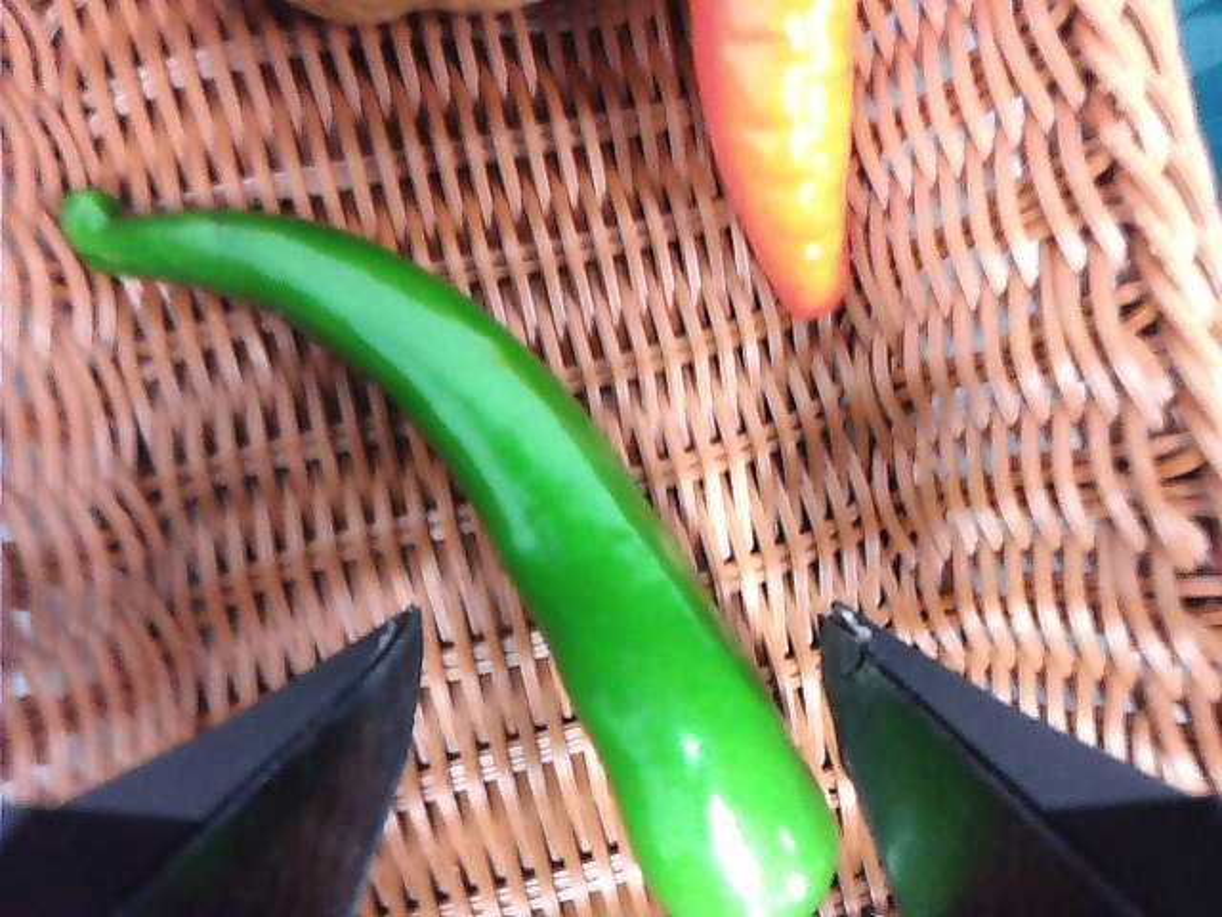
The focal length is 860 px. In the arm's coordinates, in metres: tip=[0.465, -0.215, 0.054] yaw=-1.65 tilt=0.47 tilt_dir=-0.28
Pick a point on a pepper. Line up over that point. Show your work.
Pepper: at (571, 545)
Where the gripper would land: (624, 635)
Offset right in the picture ~ -0.008 m
Offset up in the picture ~ 0.013 m
Picture right, in the arm's axes = (cos(yaw), sin(yaw)) = (cos(-1.65), sin(-1.65)) = (-0.079, -0.997)
Picture up, in the arm's axes = (-sin(yaw), cos(yaw)) = (0.997, -0.079)
Move = offset right * picture right + offset up * picture up = -0.008 * (-0.079, -0.997) + 0.013 * (0.997, -0.079) = (0.014, 0.007) m
Target = tip + move = (0.465, -0.215) + (0.014, 0.007) = (0.479, -0.208) m
Length of the move = sqrt(0.014**2 + 0.007**2) = 0.016 m
Lined up already (within 0.02 m)? 0.016 < 0.02, so yes
